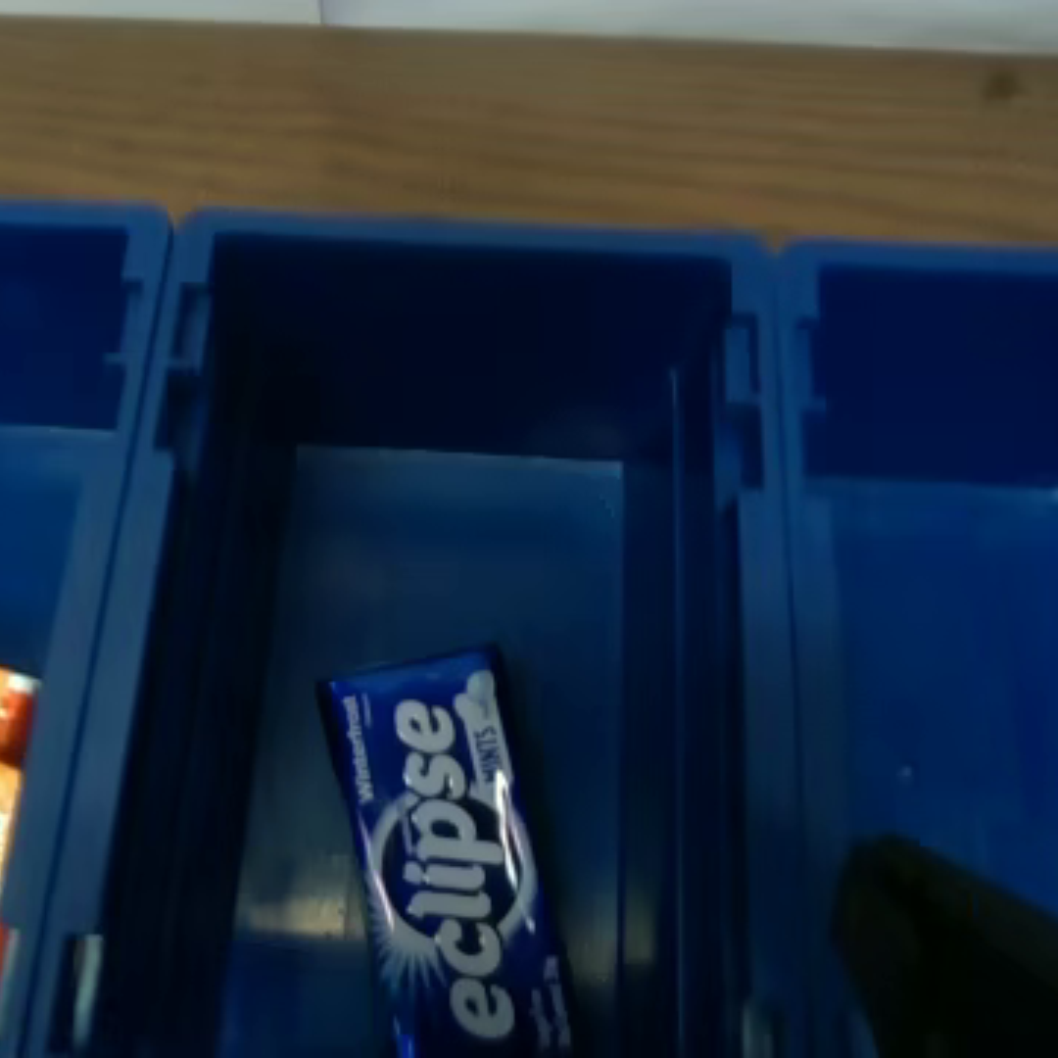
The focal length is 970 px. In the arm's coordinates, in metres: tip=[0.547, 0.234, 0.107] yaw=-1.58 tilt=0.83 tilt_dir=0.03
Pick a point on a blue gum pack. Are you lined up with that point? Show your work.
Blue gum pack: at (451, 839)
Spot straight below the gripper: (422, 853)
Gap right in the picture ≈ 0.005 m
Gap up in the picture ≈ 0.002 m
Picture right, in the arm's axes = (cos(yaw), sin(yaw)) = (cos(-1.58), sin(-1.58)) = (-0.009, -1.000)
Picture up, in the arm's axes = (-sin(yaw), cos(yaw)) = (1.000, -0.009)
Move = gap right * picture right + gap up * picture up = 0.005 * (-0.009, -1.000) + 0.002 * (1.000, -0.009) = (0.002, -0.005) m
New position = tip + move = (0.547, 0.234) + (0.002, -0.005) = (0.549, 0.229) m
Distance to move = sqrt(0.002^2 + (-0.005)^2) = 0.005 m
Lined up (within 0.02 m)? 0.005 < 0.02, so yes
